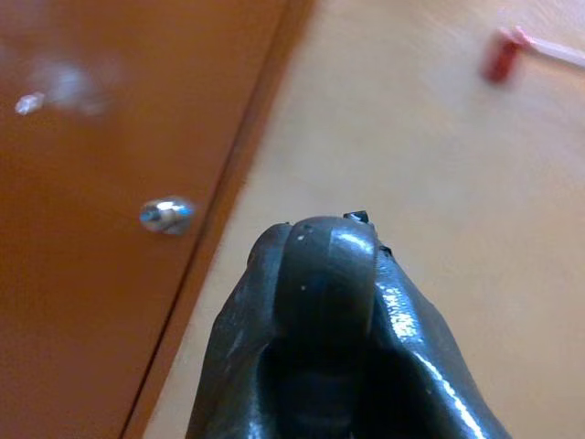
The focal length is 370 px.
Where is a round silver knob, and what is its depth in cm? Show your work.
Pixel: (167, 215)
Edge pixels: (141, 210), (191, 218)
Span in pixels = sqrt((191 - 141)^2 + (218 - 210)^2) = 51 px
Actual span: about 7.8 cm
Distance = focal length * actual span / span in pixels = 370 * 7.8 / 51 = 56.6 cm
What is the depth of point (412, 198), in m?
0.484
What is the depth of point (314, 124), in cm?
51.2
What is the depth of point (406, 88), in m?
0.484
